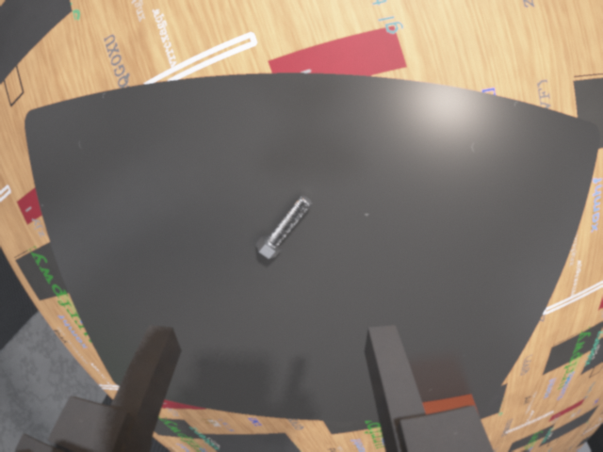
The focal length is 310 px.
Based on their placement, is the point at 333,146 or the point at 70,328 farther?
the point at 70,328

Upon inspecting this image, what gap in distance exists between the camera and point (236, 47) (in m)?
0.142

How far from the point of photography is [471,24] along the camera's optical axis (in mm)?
126

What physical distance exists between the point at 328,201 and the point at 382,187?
0.104 ft

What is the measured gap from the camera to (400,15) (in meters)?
0.129

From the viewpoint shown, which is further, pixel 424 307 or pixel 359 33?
pixel 424 307

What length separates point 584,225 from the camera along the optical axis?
0.168 m

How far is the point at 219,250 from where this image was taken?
0.635 ft

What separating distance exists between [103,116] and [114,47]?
0.045 meters

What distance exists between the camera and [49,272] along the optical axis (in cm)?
22.0

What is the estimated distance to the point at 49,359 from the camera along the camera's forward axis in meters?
1.050

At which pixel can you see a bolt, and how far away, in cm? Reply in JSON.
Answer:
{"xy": [273, 240], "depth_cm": 17.7}

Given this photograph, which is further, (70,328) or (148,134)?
(70,328)

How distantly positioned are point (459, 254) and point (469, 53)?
126mm

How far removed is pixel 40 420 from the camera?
33.46 inches

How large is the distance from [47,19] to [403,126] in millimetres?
254

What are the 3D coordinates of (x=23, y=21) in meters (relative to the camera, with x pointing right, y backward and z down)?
(-0.212, -0.126, -0.156)

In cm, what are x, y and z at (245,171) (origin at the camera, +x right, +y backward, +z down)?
(-3.2, -17.1, -3.1)
